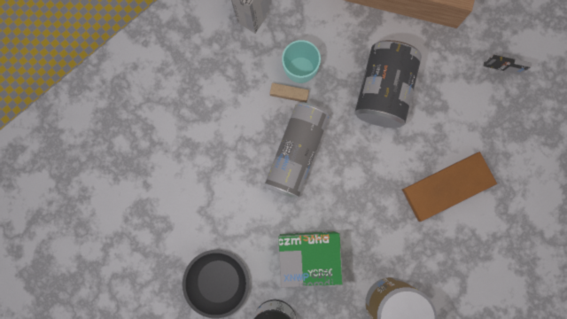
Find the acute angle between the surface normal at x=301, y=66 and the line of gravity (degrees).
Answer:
0 deg
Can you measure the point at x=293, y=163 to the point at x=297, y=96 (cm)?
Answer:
11.2 cm
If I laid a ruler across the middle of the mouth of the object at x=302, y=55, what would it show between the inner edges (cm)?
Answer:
5.1 cm
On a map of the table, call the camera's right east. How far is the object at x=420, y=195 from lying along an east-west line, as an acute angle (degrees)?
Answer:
26 deg
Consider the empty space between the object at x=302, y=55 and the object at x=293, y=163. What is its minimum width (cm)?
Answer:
3.2 cm
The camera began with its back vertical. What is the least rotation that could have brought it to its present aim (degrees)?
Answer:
83 deg
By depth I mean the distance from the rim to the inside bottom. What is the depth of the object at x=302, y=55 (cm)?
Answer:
5.2 cm
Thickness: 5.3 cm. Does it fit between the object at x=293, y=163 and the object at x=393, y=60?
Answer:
no
